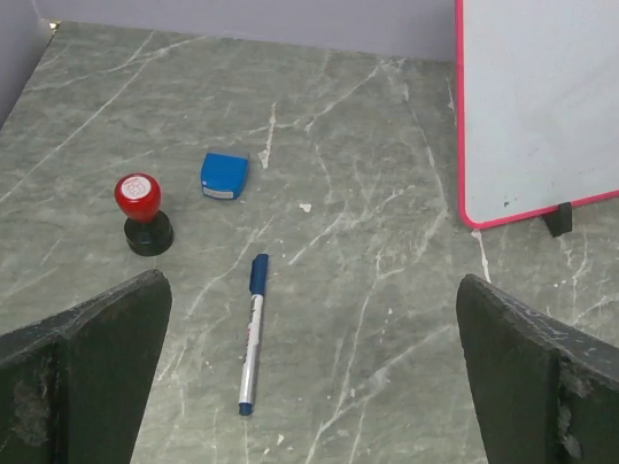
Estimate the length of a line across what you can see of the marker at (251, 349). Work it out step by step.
Physical size ≈ 14.0 cm
Opposite edges: (245, 415), (260, 254)
Apparent size = √((260 − 245)² + (415 − 254)²) = 162 px
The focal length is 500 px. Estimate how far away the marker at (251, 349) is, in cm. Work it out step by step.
Distance = focal length × physical size / apparent size = 500 × 14.0 / 162 = 43.2 cm
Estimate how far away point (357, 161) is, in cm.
55.0
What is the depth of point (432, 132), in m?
0.594
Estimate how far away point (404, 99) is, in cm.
62.1
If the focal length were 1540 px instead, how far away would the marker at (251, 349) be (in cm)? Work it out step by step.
Distance = focal length × physical size / apparent size = 1540 × 14.0 / 162 = 133.1 cm
